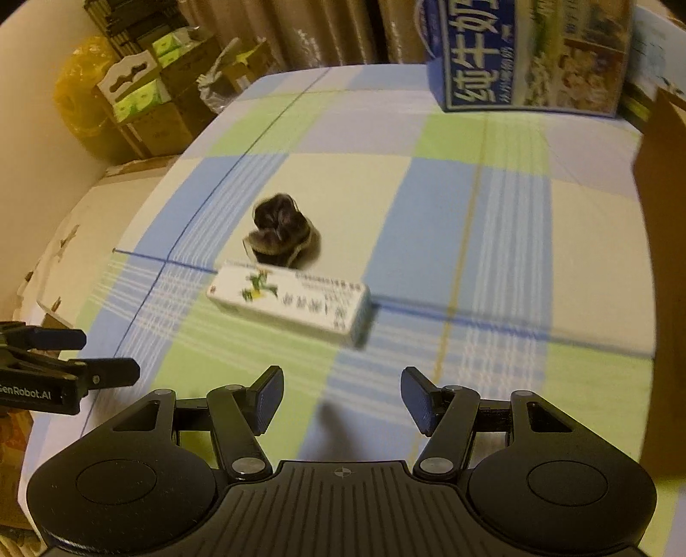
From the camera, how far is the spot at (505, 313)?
about 207 millimetres
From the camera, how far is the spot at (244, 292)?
about 237 millimetres
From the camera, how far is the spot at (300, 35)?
about 1164 millimetres
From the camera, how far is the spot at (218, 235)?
about 310 millimetres
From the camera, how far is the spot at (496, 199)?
about 257 millimetres
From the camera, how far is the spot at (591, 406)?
about 158 millimetres
